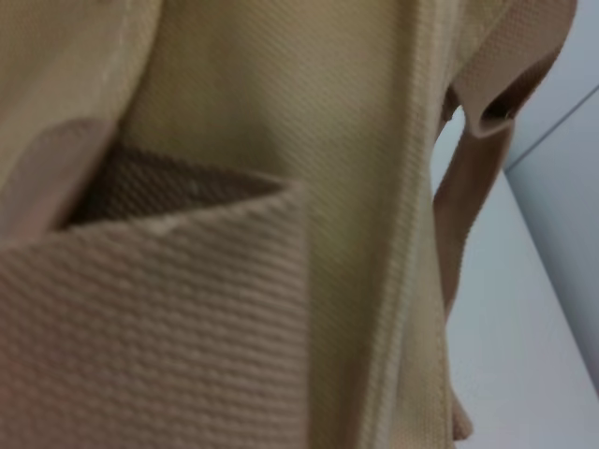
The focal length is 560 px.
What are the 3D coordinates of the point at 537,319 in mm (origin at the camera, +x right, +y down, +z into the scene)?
(183, 74, 451)

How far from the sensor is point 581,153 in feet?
1.611

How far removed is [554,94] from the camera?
0.530 m

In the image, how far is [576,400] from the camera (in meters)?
0.419

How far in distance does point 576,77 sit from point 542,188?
0.335ft

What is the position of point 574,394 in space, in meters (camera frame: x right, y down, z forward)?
(0.198, 0.124, 0.422)

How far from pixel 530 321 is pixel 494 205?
0.114m

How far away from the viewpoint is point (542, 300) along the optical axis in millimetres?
466

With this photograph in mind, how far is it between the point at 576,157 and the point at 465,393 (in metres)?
0.243

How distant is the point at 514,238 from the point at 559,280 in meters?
0.052

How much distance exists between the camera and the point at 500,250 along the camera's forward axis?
47.9 centimetres

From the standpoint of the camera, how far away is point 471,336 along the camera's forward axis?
0.410 meters

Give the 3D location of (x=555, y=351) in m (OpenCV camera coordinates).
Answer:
(0.192, 0.096, 0.439)

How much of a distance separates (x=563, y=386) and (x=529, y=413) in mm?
48

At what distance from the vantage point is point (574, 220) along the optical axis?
487 mm

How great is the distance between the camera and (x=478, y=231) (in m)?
0.478

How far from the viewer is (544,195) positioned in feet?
1.706

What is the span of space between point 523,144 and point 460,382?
0.899 feet
